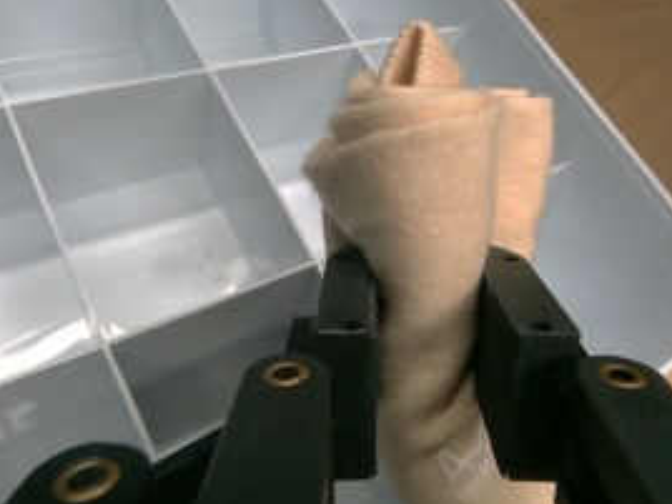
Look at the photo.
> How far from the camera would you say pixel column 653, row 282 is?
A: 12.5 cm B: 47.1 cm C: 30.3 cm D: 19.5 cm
D
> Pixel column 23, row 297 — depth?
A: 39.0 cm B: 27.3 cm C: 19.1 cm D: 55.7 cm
C
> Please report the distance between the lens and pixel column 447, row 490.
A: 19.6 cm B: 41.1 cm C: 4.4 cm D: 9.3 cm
D
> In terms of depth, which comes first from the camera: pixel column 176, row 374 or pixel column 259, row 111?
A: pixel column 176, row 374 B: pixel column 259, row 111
A
